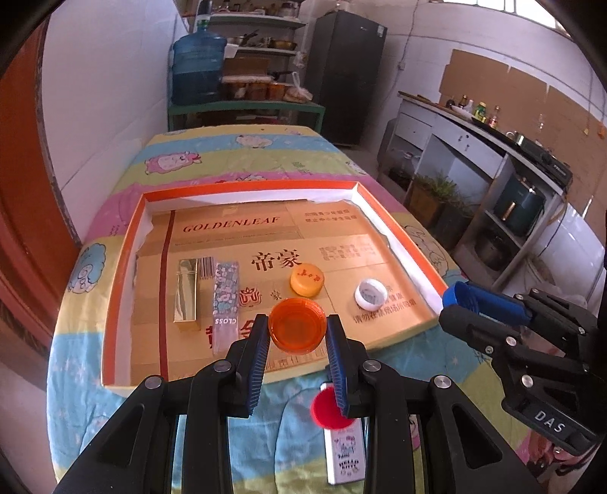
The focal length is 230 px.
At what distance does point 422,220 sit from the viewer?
132.4 centimetres

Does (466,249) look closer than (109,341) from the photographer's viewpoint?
No

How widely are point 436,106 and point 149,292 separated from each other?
1.500 meters

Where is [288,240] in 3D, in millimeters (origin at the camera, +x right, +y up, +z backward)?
(-12, 21, -250)

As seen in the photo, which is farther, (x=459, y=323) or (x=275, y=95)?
(x=275, y=95)

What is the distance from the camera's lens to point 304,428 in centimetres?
12.9

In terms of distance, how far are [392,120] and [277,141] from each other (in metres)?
1.559

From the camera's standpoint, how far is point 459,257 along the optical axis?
111.7cm

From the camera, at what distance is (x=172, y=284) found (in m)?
0.186

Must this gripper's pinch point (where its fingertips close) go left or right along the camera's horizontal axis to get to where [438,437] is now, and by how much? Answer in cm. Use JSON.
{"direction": "right", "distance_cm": 4.2}

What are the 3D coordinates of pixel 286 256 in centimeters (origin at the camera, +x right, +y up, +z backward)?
(-1.3, 0.4, -23.3)

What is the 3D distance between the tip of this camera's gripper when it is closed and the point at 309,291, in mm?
72

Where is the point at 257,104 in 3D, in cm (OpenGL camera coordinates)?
(-20.6, 76.5, -95.9)

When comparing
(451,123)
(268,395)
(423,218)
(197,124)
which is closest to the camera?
(268,395)

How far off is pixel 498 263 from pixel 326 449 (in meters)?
1.350

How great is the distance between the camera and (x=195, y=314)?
15.8cm

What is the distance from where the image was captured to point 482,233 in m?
1.026

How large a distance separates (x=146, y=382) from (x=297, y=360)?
0.119 metres

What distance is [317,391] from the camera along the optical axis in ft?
0.495

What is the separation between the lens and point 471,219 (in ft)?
3.327

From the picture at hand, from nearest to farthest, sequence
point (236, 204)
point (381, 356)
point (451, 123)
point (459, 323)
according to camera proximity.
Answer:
point (459, 323) < point (381, 356) < point (236, 204) < point (451, 123)

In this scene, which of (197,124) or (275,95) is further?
(197,124)

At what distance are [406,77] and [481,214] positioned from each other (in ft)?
5.180

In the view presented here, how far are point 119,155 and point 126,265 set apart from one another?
32.8 centimetres

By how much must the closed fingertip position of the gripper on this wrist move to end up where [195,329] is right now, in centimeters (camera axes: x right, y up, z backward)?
(-8.0, -1.9, -3.4)

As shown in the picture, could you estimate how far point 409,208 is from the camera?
1403 millimetres

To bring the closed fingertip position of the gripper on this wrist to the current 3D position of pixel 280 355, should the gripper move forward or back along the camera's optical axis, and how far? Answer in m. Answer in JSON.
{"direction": "forward", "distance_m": 0.036}
